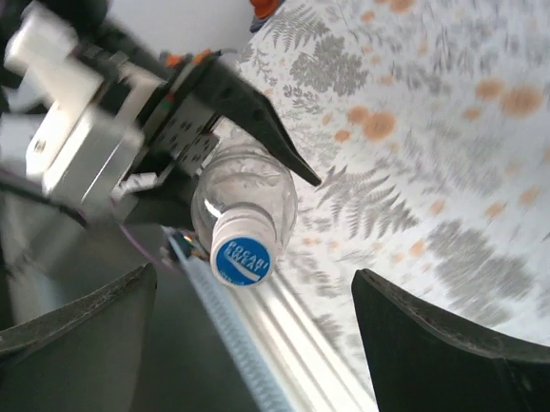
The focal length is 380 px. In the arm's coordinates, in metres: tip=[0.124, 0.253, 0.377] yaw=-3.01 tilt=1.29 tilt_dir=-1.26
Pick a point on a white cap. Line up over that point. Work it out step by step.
White cap: pixel (244, 246)
Going straight down, the gripper lands at: (419, 339)
Error right in the picture ≈ -0.009 m
Error up in the picture ≈ 0.015 m
Picture right, in the arm's axes = (cos(yaw), sin(yaw)) = (cos(-3.01), sin(-3.01)) = (-0.991, -0.131)
Picture up, in the arm's axes = (-sin(yaw), cos(yaw)) = (0.131, -0.991)
Move = error right × picture right + error up × picture up = -0.009 × (-0.991, -0.131) + 0.015 × (0.131, -0.991) = (0.011, -0.014) m
Goal = tip + move = (0.124, 0.253) + (0.011, -0.014) = (0.135, 0.239) m
Length of the move = √(0.011² + (-0.014)²) = 0.018 m
Lined up to begin with (within 0.02 m)? 0.018 < 0.02, so yes
